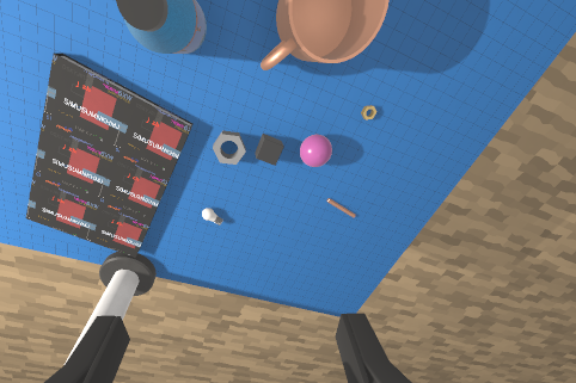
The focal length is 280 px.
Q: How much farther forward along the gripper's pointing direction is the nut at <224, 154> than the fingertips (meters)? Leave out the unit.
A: 0.297
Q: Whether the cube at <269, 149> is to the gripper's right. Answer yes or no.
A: yes
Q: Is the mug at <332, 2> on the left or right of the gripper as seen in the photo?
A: right
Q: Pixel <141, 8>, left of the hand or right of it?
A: left
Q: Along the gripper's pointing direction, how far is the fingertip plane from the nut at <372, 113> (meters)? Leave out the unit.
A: 0.313
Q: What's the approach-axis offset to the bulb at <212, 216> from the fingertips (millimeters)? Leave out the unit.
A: 287
